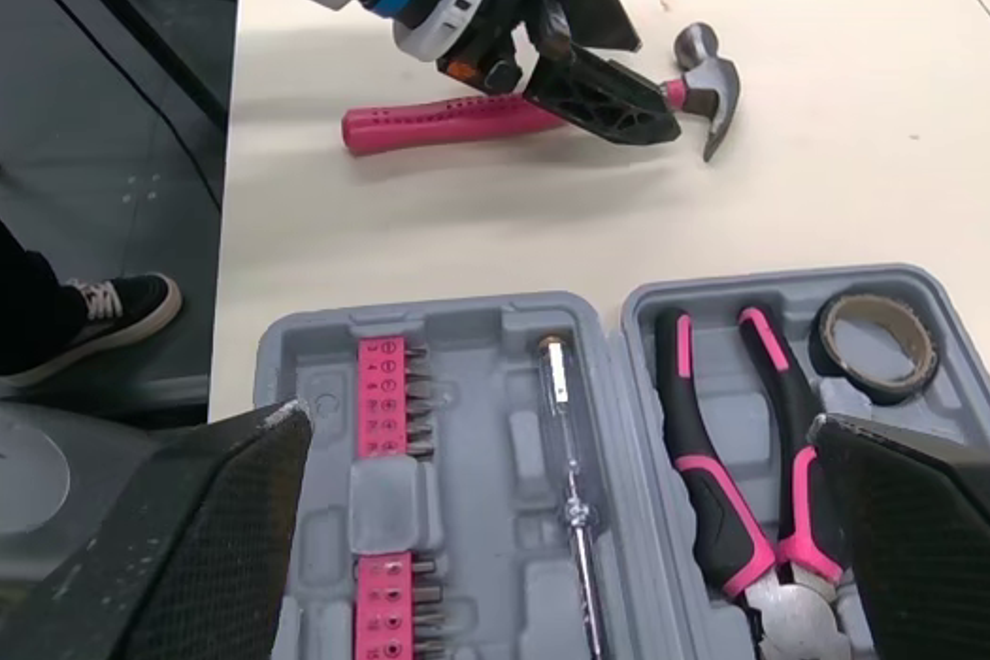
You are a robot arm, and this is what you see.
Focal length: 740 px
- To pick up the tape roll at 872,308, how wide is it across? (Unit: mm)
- Something like 43 millimetres.
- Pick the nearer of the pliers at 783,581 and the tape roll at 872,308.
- That would be the pliers.
